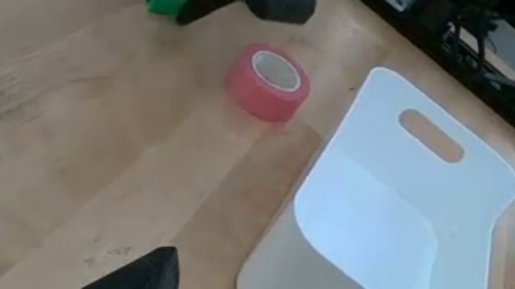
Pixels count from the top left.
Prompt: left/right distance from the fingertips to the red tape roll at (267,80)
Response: 3.4 cm left

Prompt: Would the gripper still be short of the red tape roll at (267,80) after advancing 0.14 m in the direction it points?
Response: Yes

